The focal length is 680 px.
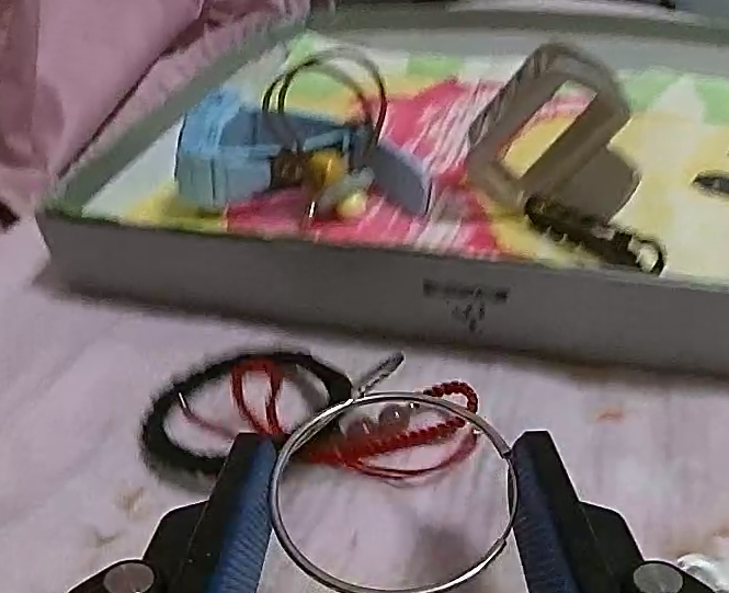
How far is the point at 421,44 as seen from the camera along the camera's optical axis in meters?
0.387

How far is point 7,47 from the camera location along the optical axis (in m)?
0.510

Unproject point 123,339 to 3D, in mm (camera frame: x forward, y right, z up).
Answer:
(211, -79, -14)

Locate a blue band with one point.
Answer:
[216,158]

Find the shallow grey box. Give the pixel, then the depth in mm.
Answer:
(599, 307), 166 mm

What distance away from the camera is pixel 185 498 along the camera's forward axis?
14.9 cm

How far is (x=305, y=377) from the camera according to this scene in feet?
0.610

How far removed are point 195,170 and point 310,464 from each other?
0.137 meters

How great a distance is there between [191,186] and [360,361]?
109 millimetres

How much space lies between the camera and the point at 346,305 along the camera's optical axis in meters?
0.196

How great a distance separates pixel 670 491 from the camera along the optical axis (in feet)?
0.461

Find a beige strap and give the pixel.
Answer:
(554,120)

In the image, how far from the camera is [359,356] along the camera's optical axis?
0.193 m

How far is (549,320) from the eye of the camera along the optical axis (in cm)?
17.5

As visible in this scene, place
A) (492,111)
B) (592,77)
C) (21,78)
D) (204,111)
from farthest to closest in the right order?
(21,78) → (204,111) → (492,111) → (592,77)

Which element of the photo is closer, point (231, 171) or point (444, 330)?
point (444, 330)

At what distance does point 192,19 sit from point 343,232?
68.4 centimetres

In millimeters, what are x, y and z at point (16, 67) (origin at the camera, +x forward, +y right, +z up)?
(533, -320, 207)

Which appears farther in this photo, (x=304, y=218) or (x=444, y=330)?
(x=304, y=218)

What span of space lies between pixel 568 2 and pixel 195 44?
1.628 feet
